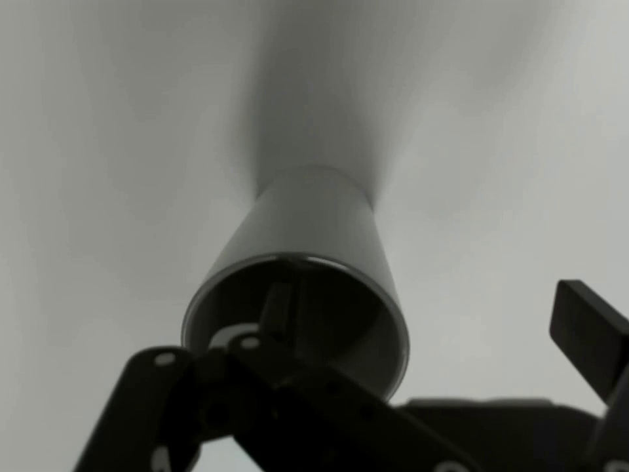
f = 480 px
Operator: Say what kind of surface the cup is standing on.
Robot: The cup is standing on a plain, pale surface.
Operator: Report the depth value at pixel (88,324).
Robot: 33.8 centimetres
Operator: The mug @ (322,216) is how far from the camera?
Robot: 19.9 centimetres
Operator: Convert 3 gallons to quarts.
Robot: 3 gallons is 12 quarts.
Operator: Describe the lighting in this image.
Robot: The lighting is soft and dim, with a blurry shadow stretching out behind the cup.
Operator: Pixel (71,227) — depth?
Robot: 30.5 centimetres
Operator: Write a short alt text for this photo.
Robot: Robot gripper reaching into a cup
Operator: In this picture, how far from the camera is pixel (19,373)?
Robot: 36.1 centimetres
